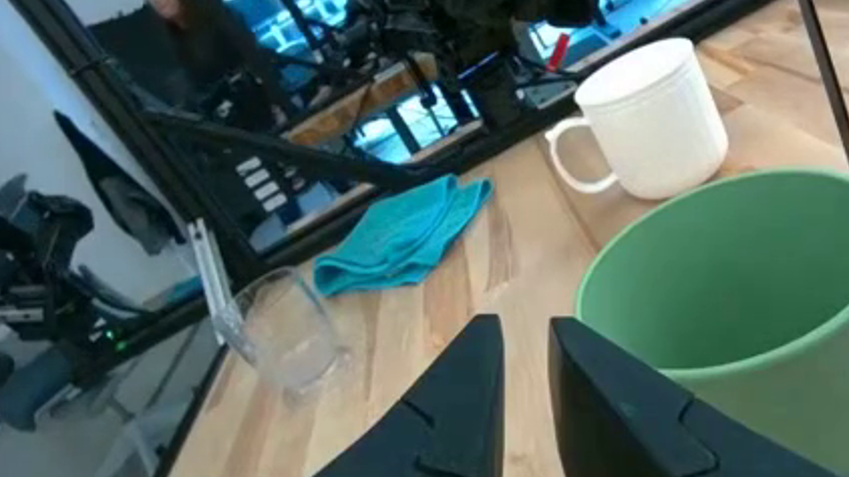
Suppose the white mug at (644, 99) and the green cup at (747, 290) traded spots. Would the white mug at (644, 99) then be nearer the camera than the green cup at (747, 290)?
yes
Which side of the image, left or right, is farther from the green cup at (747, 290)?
left
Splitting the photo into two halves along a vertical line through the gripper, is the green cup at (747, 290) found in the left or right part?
right
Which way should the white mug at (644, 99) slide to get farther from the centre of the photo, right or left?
right
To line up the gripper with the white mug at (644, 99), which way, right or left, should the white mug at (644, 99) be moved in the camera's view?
left
